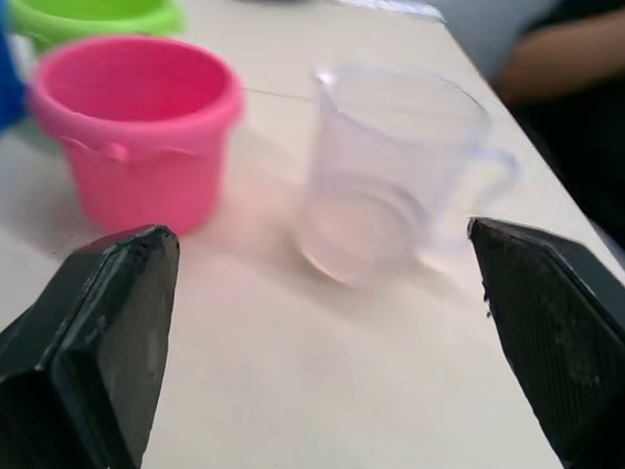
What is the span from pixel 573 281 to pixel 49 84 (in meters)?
0.242

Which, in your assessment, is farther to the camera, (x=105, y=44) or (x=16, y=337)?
(x=105, y=44)

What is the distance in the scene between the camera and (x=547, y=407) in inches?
2.84

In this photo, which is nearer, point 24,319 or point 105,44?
point 24,319

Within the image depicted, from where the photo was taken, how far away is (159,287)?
0.081 metres

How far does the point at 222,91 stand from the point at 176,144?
0.188ft

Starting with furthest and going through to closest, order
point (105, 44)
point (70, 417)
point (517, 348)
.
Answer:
point (105, 44)
point (517, 348)
point (70, 417)

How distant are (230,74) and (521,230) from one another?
20.4 cm

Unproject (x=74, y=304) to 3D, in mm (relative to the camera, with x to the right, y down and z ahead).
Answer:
(-33, 10, 59)

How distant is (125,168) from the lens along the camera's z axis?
20.8 cm

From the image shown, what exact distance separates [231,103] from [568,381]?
0.668ft

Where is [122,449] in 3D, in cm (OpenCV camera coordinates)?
(-2.8, 3.2, 6.4)

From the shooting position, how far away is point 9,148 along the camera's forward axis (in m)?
0.295

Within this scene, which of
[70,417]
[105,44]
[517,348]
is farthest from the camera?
[105,44]

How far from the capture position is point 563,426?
2.68 inches

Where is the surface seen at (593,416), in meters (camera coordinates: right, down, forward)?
(0.040, 0.026, 0.062)

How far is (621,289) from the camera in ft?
0.209

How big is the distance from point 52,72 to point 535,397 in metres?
0.250

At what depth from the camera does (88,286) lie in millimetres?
62

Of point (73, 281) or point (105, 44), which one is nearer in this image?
point (73, 281)

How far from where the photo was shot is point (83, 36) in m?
0.262

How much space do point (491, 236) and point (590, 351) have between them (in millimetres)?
34

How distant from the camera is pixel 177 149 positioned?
0.208m
